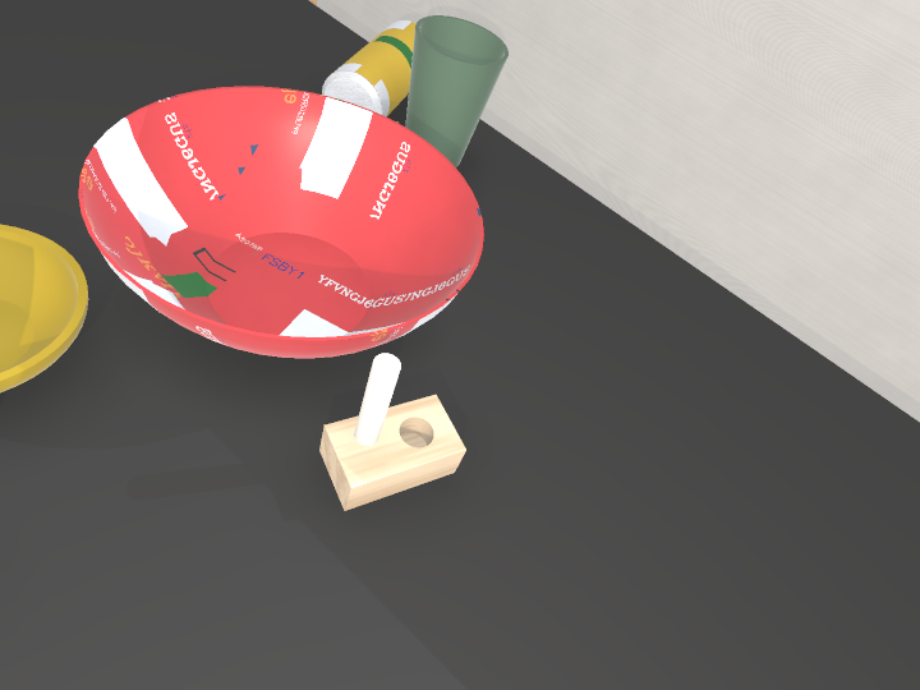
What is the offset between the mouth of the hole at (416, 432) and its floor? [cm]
1.5

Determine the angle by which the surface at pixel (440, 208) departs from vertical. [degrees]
31

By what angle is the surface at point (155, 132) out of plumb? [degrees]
25

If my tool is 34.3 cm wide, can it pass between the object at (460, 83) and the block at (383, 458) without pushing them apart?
no

